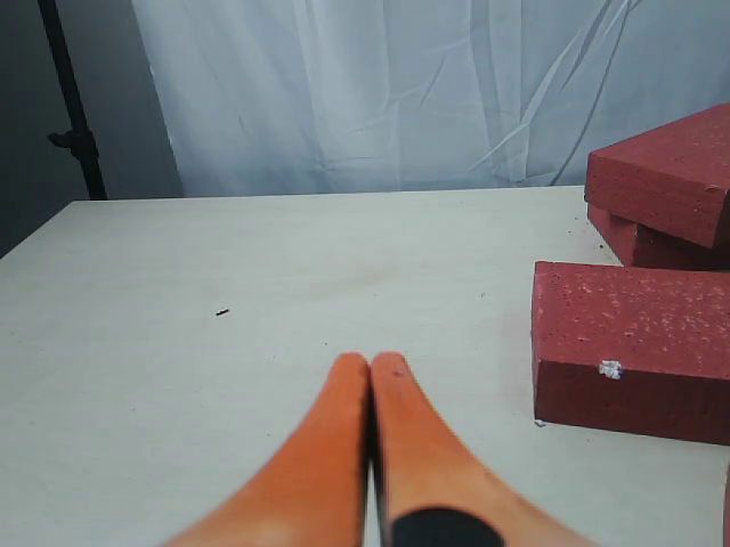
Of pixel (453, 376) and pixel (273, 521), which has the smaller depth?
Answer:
Pixel (273, 521).
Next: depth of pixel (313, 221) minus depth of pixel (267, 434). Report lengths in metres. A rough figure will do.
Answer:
0.27 m.
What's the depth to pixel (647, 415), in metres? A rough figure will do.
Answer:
0.34 m.
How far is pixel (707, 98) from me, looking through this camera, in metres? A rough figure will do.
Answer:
0.68 m.
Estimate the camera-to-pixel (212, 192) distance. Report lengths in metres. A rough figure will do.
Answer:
0.77 m.
